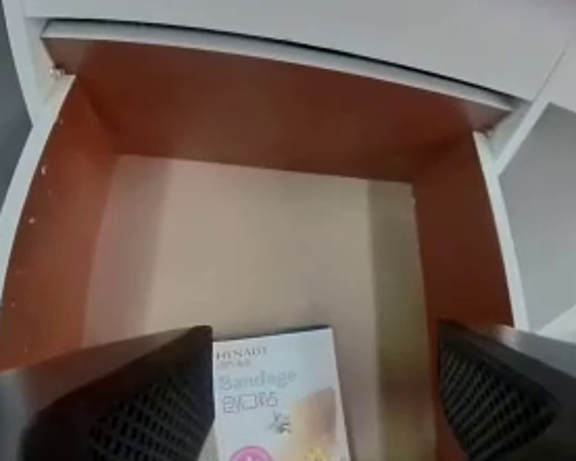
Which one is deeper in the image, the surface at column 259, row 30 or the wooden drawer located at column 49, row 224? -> the wooden drawer located at column 49, row 224
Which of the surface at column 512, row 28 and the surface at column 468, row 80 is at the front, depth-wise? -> the surface at column 512, row 28
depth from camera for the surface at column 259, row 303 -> approx. 24.6cm
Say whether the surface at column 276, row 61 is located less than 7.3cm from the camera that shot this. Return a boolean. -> false
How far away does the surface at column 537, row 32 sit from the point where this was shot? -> approx. 11.8cm
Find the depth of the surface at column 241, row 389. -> approx. 21.9cm
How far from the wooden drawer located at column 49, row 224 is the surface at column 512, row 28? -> approx. 28.4cm
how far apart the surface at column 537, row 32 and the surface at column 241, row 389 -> approx. 29.6cm
